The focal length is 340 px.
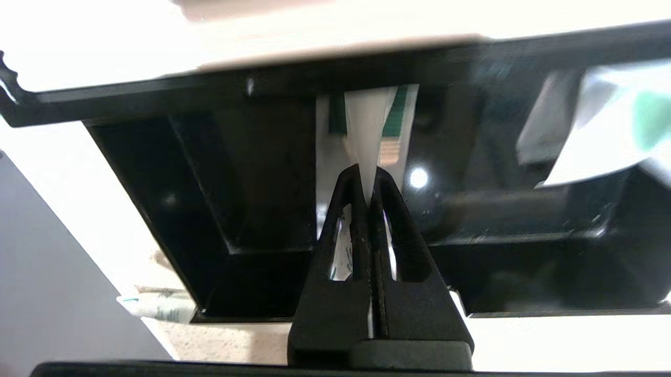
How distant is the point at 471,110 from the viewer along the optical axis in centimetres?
14.5

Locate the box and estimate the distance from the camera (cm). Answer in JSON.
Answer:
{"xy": [209, 86], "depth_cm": 8.9}

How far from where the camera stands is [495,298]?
150mm

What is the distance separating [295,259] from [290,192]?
3.8 cm

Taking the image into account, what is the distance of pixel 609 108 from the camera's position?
0.118m

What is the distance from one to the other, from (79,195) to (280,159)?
0.428 ft

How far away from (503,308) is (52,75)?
0.177 meters

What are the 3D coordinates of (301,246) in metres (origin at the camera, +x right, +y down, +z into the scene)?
(-0.020, 0.030, 0.189)

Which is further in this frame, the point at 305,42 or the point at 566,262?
the point at 566,262

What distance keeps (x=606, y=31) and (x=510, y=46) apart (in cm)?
2.0

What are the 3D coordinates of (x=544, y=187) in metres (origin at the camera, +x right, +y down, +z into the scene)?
(0.097, -0.001, 0.160)

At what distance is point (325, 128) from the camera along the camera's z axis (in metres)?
0.154

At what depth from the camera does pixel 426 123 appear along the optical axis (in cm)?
15.0

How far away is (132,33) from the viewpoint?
0.085 meters

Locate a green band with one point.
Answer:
(396, 117)

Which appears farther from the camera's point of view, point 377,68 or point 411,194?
point 411,194

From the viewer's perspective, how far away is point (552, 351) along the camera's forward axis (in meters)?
0.259

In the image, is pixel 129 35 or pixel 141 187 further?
pixel 141 187

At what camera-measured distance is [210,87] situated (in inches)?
3.51
